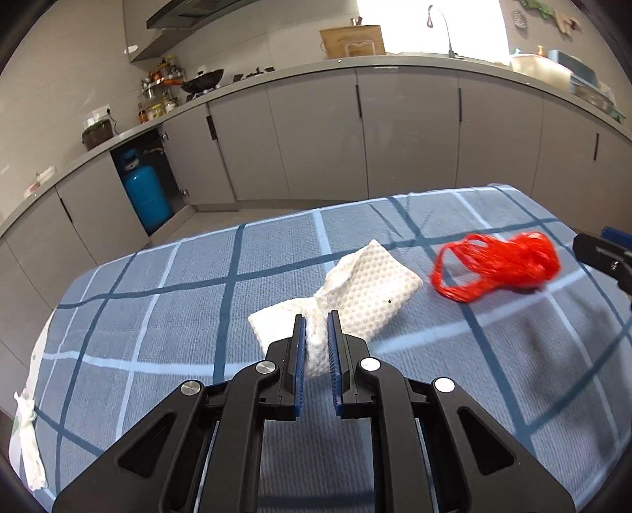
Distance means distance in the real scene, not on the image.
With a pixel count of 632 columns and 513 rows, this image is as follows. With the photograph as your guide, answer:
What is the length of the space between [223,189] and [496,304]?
1.511 metres

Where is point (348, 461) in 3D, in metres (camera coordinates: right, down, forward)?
(0.021, 0.119, 0.105)

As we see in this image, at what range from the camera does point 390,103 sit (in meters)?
0.813

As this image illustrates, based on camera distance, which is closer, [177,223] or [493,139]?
[493,139]

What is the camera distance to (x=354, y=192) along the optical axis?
1161 millimetres

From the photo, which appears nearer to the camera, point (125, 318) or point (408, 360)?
point (408, 360)

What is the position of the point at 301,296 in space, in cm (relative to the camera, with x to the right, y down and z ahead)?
(-1.0, 3.2, 21.3)

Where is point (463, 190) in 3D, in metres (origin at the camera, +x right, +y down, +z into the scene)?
(0.228, -0.104, 0.309)

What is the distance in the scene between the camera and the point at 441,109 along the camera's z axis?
0.749 meters

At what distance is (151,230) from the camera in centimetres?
139.5

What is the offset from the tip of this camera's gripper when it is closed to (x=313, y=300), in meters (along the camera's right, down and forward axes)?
(0.001, -0.013, -0.002)

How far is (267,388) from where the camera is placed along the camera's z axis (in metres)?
0.069

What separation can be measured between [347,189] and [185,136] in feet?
3.407

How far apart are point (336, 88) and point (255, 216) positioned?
0.853 m

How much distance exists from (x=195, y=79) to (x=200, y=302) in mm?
1596

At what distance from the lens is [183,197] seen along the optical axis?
1.569 metres

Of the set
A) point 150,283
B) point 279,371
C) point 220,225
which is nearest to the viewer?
point 279,371

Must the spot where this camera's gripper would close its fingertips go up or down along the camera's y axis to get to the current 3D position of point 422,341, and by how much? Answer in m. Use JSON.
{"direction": "down", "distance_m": 0.025}

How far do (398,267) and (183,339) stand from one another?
195 mm

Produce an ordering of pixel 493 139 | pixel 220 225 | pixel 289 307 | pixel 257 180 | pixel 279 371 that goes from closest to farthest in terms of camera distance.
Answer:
pixel 279 371 < pixel 289 307 < pixel 493 139 < pixel 257 180 < pixel 220 225

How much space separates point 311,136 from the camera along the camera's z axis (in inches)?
40.63

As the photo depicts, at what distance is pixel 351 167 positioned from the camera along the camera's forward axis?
107.5 centimetres

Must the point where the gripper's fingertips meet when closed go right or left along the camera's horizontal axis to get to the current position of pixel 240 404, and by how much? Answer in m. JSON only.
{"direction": "left", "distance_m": 0.020}

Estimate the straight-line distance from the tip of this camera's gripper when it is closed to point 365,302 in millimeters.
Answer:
31

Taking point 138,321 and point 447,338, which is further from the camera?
point 138,321

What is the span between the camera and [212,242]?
0.312 m

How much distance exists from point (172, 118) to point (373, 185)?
1.276 metres
